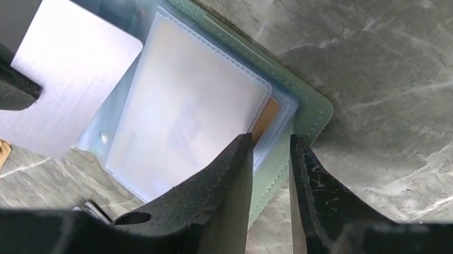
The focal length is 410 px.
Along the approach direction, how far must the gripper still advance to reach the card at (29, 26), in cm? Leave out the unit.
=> 2.8
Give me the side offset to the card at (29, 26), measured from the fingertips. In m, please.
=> left by 0.086
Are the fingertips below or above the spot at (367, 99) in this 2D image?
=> below
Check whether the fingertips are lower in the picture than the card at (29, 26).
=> yes
